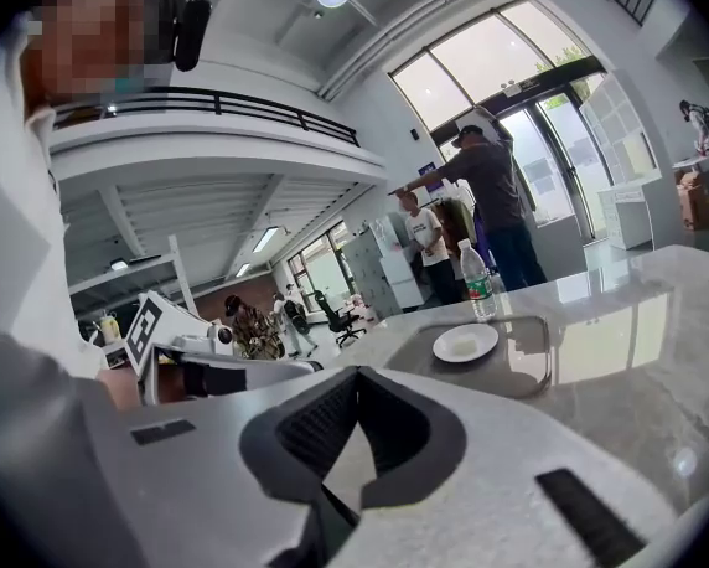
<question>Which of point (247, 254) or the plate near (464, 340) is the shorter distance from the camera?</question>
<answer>The plate near (464, 340).</answer>
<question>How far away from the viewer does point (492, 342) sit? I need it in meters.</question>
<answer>Approx. 0.346 meters.</answer>
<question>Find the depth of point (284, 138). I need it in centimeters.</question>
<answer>Approx. 175.9 centimeters.</answer>
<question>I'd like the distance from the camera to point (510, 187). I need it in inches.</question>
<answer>Approx. 38.3 inches.</answer>
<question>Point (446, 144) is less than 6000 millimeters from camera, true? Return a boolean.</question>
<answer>True</answer>
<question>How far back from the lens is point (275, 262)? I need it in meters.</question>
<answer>Approx. 5.084 meters.</answer>
